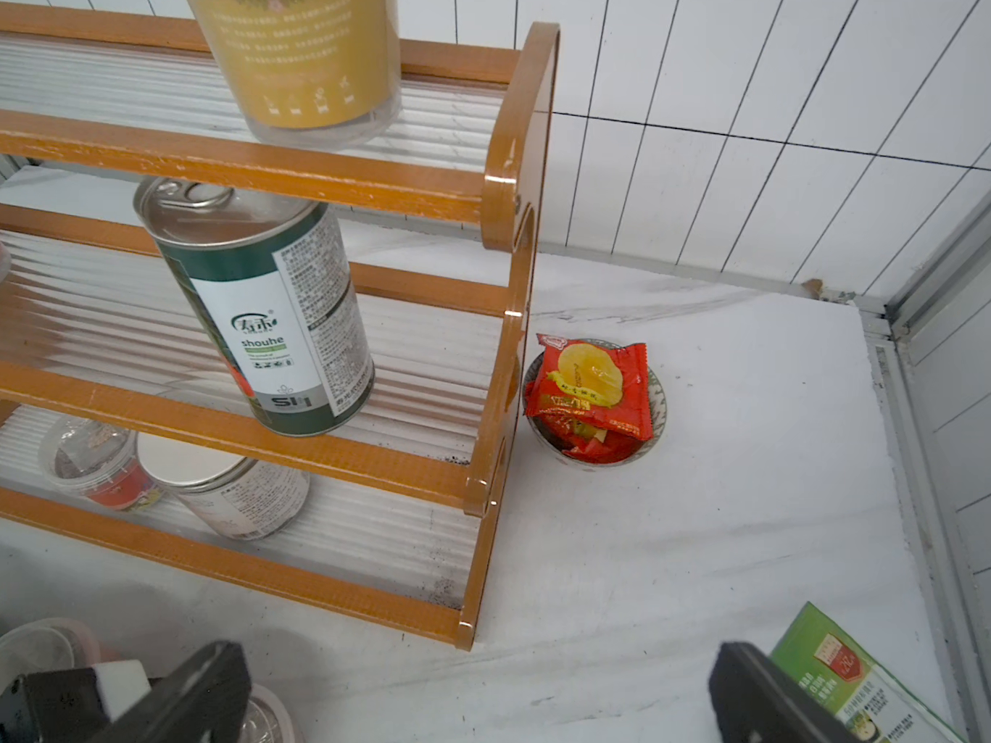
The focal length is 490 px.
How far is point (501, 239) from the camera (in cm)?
16.8
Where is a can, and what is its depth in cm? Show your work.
Pixel: (253, 253)
Endpoints: (203, 325), (342, 244)
Size in the image = sqrt((342 - 203)^2 + (325 - 244)^2) = 161 px
Real size: about 6.8 cm
Distance = focal length * real size / size in the image = 490 * 6.8 / 161 = 20.7 cm
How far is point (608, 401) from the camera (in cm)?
40.3
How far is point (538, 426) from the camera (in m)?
0.407
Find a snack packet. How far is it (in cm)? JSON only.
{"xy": [591, 385], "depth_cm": 40.8}
